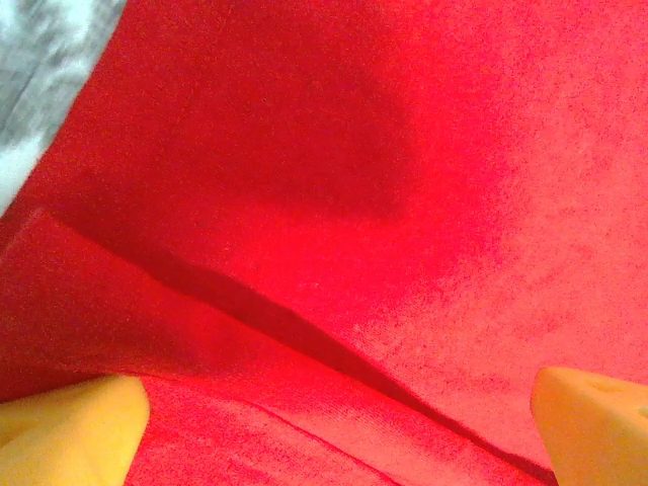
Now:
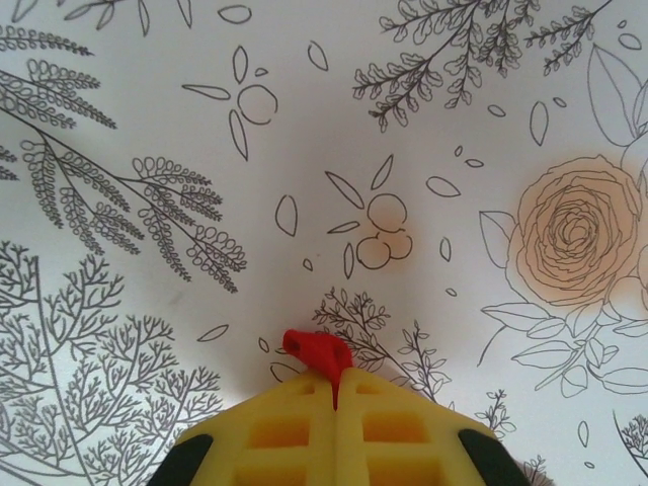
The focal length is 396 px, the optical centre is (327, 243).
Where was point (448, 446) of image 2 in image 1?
on the gripper
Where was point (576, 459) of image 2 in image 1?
out of view
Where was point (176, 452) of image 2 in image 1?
on the gripper
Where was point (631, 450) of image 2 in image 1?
out of view
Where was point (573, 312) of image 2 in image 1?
out of view
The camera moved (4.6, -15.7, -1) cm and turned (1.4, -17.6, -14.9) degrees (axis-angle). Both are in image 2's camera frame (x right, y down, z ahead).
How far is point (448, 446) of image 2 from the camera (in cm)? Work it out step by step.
Same point in image 1: it moves with the camera, so can't triangulate
Depth ~ 6.0 cm
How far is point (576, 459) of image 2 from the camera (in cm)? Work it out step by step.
Same point in image 1: out of view, so can't triangulate
Depth ~ 11.5 cm
